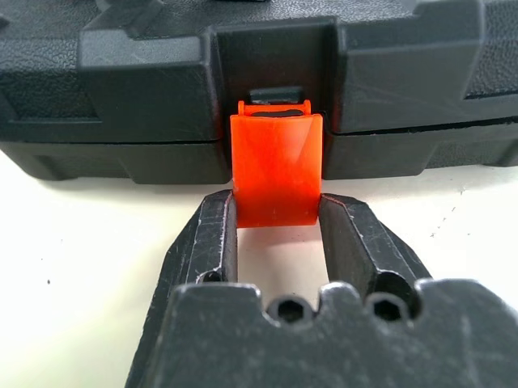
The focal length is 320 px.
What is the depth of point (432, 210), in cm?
11.7
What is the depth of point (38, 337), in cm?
9.7
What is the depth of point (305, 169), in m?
0.096
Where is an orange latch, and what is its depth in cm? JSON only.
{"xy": [276, 161], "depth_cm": 9.5}
